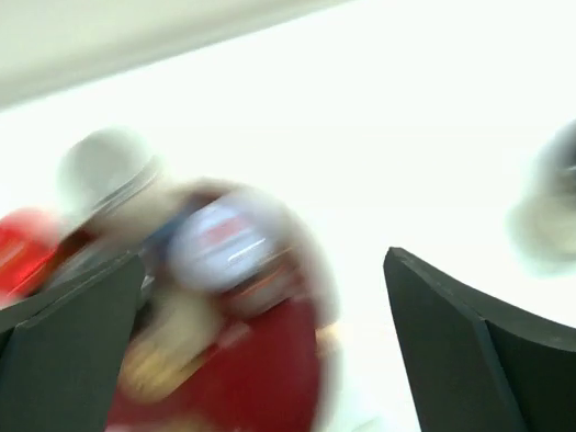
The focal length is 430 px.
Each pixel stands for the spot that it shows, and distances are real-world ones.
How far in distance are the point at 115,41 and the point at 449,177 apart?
43.1cm

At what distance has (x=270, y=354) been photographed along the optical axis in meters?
0.348

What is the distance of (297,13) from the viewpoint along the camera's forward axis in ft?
1.682

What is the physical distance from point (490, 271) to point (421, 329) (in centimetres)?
26.0

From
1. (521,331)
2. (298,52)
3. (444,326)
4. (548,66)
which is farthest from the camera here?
(298,52)

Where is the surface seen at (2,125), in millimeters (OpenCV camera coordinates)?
(-375, -119, 548)

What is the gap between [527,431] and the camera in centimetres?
6.7

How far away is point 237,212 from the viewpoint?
0.985 feet

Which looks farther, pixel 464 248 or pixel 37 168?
pixel 37 168

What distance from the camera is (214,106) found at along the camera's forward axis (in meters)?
0.476

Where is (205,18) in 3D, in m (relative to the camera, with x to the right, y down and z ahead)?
(-0.101, -0.243, 0.518)

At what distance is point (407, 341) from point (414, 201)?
0.881 ft

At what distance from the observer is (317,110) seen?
1.450ft

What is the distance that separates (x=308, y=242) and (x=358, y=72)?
0.194 m

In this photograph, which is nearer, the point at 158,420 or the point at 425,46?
the point at 158,420

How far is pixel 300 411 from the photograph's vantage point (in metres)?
0.325

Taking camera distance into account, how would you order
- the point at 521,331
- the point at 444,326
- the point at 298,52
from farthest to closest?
the point at 298,52, the point at 444,326, the point at 521,331

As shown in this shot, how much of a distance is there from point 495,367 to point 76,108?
1.865ft

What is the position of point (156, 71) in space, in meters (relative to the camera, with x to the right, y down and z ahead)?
(-0.163, -0.178, 0.522)

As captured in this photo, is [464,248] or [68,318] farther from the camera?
[464,248]

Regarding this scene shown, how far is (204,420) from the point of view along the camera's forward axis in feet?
1.112

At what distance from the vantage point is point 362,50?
46.2 centimetres

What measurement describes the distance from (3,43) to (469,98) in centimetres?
53.6
